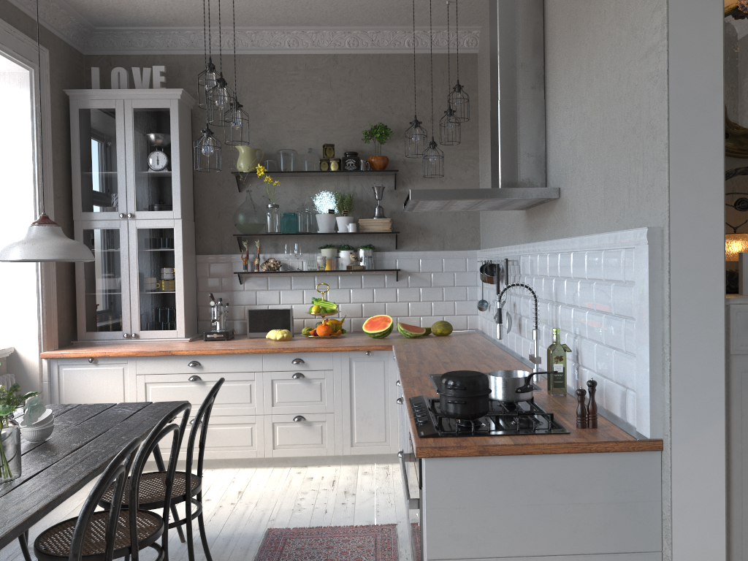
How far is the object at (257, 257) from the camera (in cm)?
520.4
